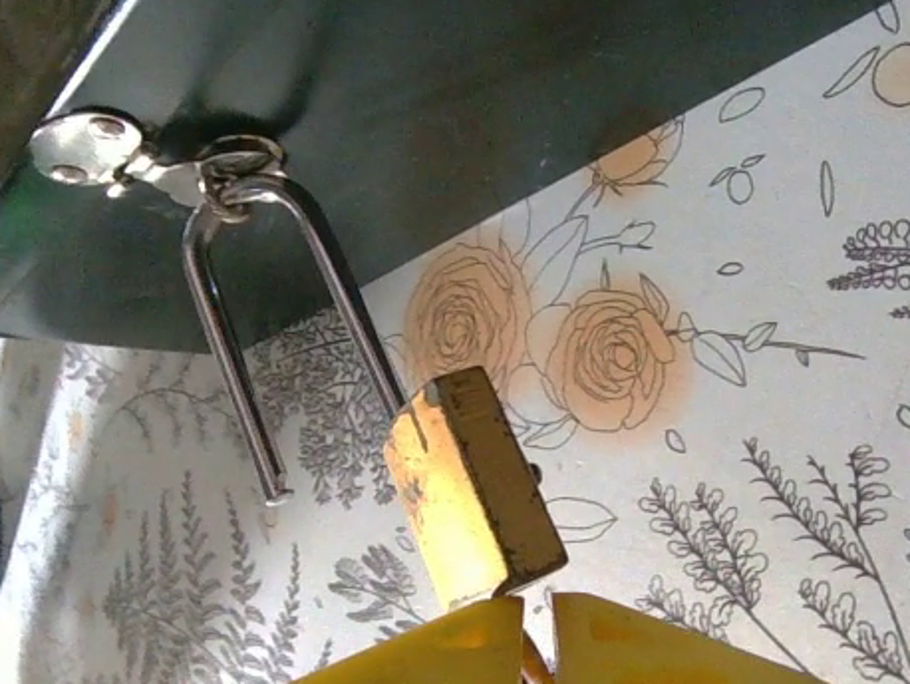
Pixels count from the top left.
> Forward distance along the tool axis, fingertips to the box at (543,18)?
around 44 millimetres
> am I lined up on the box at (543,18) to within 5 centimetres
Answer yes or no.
no
